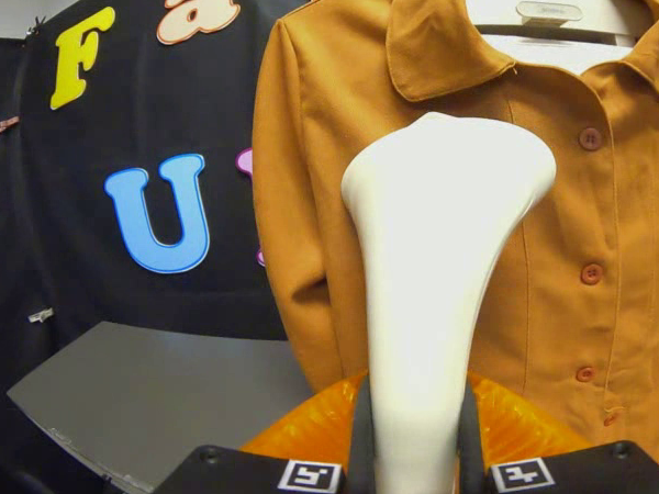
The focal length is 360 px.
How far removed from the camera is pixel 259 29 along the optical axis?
2.234 ft

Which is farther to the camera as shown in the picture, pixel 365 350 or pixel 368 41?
pixel 365 350

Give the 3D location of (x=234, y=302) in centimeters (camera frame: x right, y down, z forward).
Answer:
(-25.0, 16.3, 90.2)

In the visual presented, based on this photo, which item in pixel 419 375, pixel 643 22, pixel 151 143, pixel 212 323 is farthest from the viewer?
pixel 212 323

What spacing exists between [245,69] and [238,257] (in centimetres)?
50.0

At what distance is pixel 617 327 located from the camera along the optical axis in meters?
0.191

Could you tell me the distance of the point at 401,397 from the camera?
11.2cm

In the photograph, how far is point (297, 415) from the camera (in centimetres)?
11.1

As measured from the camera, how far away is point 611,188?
17.4 centimetres

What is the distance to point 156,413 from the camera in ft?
1.127

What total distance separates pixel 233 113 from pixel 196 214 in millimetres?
284

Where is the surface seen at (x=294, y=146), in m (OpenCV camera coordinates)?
(-0.026, -0.077, 0.237)

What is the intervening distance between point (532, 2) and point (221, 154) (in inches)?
29.08

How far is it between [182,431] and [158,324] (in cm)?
76.0

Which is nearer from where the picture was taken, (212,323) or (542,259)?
(542,259)

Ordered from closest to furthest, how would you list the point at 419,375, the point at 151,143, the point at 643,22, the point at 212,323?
the point at 419,375 < the point at 643,22 < the point at 151,143 < the point at 212,323

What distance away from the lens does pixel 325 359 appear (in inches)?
10.18

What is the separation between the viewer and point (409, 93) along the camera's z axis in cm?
19.4

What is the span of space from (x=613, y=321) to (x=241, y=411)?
357mm

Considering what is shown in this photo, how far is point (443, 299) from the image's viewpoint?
11.9 cm

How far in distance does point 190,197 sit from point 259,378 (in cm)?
58.8

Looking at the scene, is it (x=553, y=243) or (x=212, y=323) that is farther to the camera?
(x=212, y=323)

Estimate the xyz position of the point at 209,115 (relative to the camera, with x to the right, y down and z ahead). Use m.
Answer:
(-0.298, -0.336, 0.760)
